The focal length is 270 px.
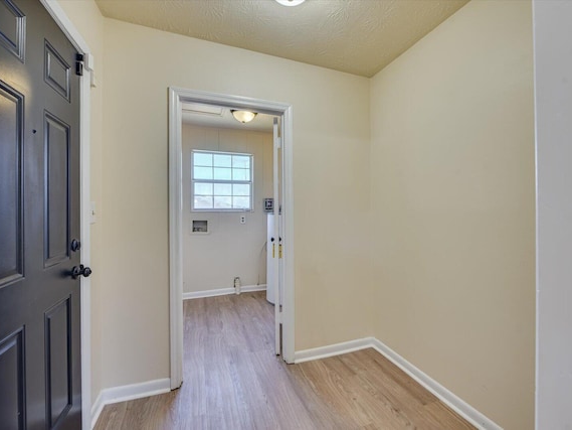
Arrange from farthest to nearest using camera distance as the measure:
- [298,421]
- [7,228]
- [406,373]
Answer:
[406,373]
[298,421]
[7,228]

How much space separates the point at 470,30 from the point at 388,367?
2426mm

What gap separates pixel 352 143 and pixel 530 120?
4.29ft

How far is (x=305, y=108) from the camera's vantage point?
229 cm

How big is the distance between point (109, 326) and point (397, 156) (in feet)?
8.03

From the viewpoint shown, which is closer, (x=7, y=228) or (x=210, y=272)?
(x=7, y=228)

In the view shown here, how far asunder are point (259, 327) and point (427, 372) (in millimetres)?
1654

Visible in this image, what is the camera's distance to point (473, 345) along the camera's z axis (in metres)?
1.58

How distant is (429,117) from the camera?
1883 millimetres

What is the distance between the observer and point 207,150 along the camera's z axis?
13.3 feet

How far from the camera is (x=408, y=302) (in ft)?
6.84

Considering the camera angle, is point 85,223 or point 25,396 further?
point 85,223

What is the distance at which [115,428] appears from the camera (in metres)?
1.58

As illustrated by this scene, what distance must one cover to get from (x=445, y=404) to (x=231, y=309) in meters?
2.46

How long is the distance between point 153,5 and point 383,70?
1.80 metres

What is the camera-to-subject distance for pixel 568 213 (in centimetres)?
42

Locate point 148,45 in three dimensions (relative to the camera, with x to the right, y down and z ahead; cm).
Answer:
(-96, -118, 190)

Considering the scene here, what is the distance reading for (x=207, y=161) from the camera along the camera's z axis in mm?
4100

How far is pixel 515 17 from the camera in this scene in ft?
4.42

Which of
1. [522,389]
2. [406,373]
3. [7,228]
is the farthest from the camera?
[406,373]

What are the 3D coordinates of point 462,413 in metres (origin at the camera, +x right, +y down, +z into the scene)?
(1.09, 1.22, 1.61)

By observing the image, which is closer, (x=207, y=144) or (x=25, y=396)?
(x=25, y=396)

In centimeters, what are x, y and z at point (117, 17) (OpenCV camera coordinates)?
(-111, -130, 180)
